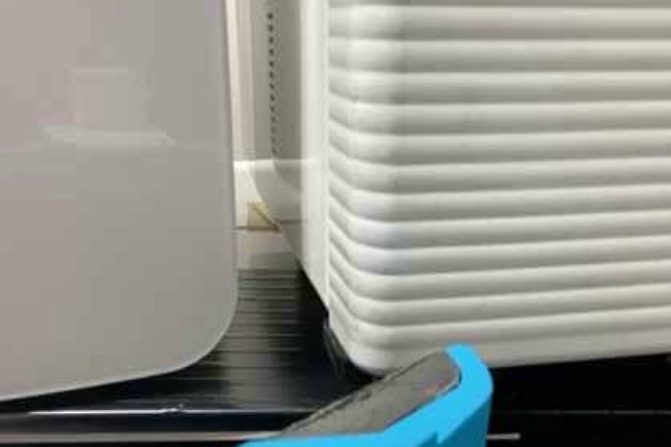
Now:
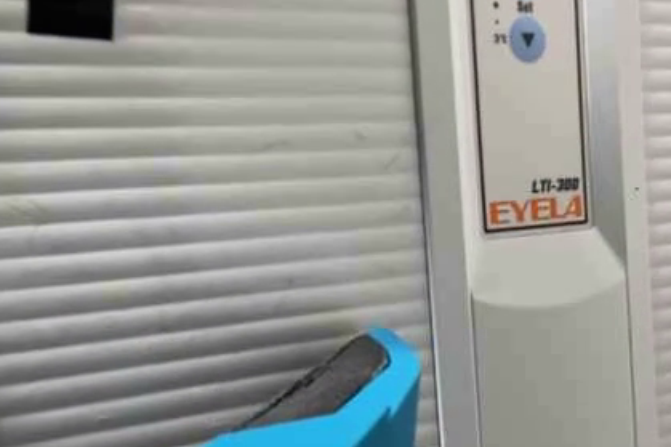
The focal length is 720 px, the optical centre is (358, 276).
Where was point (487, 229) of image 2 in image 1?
out of view
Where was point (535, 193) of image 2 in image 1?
out of view
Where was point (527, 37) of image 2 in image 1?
out of view
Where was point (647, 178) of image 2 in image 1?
out of view
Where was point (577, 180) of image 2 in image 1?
out of view
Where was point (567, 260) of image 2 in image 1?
out of view
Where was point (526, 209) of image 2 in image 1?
out of view
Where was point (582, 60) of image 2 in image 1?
out of view
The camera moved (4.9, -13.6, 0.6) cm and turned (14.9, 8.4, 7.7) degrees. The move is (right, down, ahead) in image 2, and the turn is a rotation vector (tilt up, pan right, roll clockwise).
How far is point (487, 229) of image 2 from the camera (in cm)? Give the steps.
Match in image 1: out of view, so can't triangulate
Depth ≈ 20.4 cm
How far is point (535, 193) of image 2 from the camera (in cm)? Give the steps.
Match in image 1: out of view, so can't triangulate
Depth ≈ 20.9 cm
